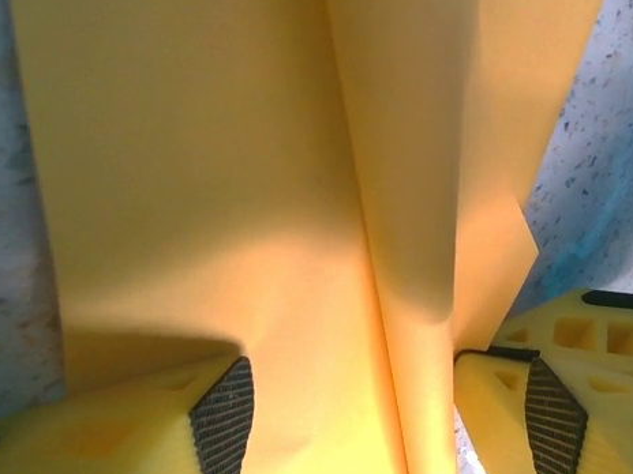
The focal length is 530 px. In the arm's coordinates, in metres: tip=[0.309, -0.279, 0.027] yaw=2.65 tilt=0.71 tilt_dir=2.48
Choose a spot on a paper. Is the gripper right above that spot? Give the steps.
Paper: at (247, 34)
Where the gripper would land: (341, 336)
Error right in the image: about -0.009 m
Error up in the image: about 0.060 m
Image right, in the arm's axes = (cos(yaw), sin(yaw)) = (cos(2.65), sin(2.65)) = (-0.882, 0.472)
Image up, in the arm's axes = (-sin(yaw), cos(yaw)) = (-0.472, -0.882)
Move = error right * image right + error up * image up = -0.009 * (-0.882, 0.472) + 0.060 * (-0.472, -0.882) = (-0.020, -0.057) m
New position = tip + move = (0.309, -0.279) + (-0.020, -0.057) = (0.289, -0.336) m
Length of the move = sqrt((-0.020)^2 + (-0.057)^2) = 0.060 m
Lined up (within 0.02 m)? 0.060 >= 0.02, so no
